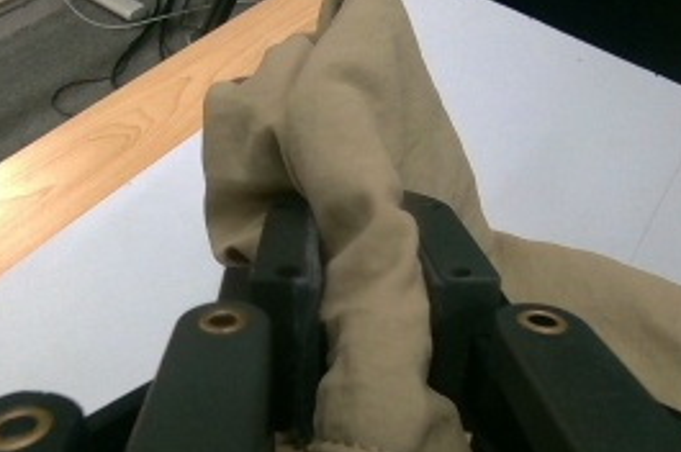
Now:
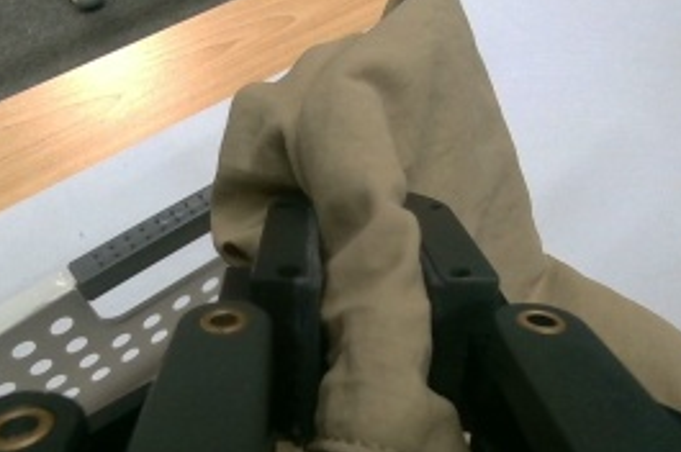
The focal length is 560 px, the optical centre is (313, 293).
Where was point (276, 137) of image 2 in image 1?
moved
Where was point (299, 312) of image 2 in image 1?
on the gripper
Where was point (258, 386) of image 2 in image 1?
on the gripper
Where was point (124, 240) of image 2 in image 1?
out of view
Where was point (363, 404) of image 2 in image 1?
moved
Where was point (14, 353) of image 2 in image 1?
out of view
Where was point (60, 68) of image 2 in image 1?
out of view
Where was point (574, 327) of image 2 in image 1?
on the gripper
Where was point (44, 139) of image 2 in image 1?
out of view
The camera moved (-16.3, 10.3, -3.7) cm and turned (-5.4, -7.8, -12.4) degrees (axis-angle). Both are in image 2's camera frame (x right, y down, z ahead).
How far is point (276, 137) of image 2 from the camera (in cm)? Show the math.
In image 1: it moved, so can't triangulate
Depth ~ 11.6 cm
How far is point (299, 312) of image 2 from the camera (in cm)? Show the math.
In image 1: it moves with the camera, so can't triangulate
Depth ~ 8.7 cm
